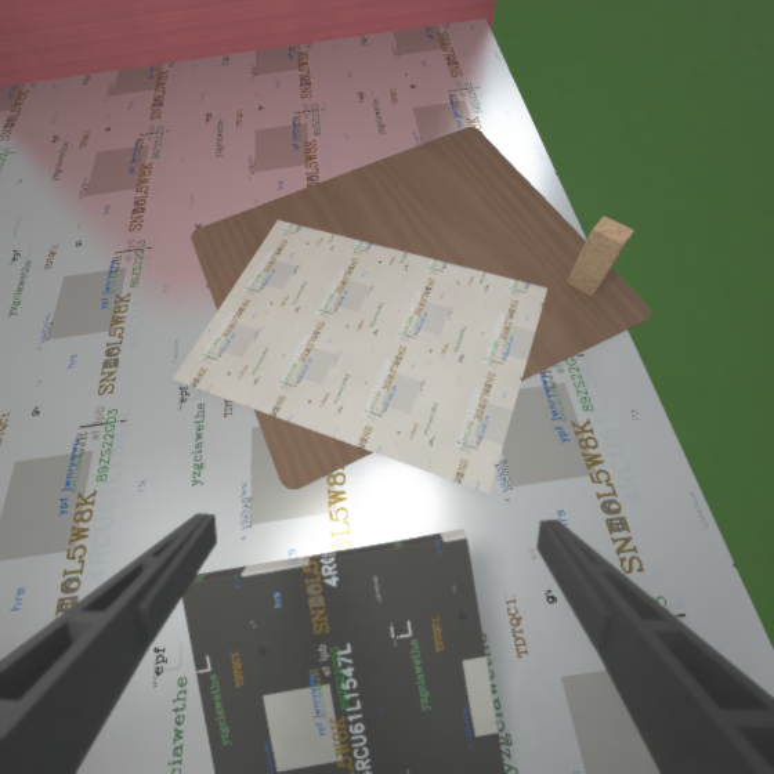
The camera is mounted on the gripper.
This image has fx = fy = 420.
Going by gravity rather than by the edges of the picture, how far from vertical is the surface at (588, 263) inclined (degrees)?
0°
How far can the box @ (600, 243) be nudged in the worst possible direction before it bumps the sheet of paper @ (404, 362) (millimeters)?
19 millimetres
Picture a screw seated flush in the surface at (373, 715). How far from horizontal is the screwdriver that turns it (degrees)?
62°
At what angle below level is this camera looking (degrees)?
64°
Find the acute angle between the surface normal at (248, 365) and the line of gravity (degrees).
0°
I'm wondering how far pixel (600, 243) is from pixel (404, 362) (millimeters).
192 millimetres
